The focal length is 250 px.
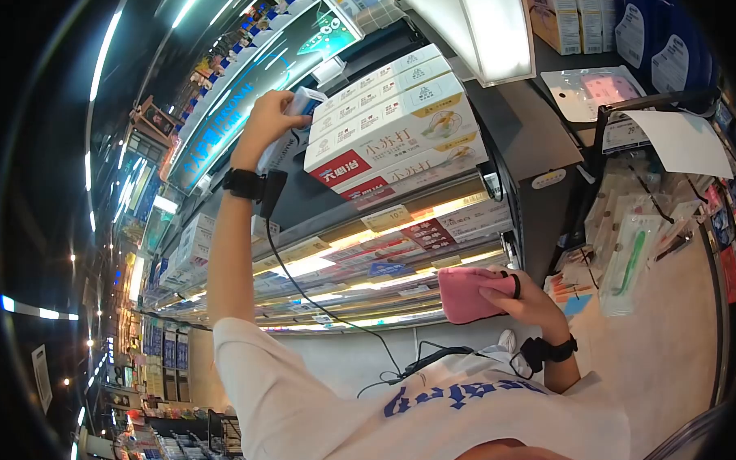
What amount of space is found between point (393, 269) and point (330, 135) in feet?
1.203

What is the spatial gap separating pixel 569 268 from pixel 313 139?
61.2 centimetres

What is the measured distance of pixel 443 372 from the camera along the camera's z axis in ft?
1.313

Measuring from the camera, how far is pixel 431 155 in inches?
10.36

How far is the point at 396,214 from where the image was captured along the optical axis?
0.339 meters

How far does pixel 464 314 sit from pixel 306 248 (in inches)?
11.28

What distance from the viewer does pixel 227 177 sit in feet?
0.879

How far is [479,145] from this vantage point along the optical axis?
244 mm

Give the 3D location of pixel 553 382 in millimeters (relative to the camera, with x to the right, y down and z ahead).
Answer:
(316, 260, 277)

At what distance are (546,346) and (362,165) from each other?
15.25 inches

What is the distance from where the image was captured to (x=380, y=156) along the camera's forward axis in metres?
0.261

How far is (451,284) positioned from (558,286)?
0.524 meters

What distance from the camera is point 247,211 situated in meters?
0.305

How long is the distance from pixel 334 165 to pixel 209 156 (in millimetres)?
736

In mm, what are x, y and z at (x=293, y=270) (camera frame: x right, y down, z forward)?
(-194, 104, 625)

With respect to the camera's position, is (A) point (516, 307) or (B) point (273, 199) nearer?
(A) point (516, 307)

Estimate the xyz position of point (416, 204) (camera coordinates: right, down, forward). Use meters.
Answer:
(0.065, -0.034, 0.329)

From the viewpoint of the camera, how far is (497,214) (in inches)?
15.53

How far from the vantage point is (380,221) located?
0.357m
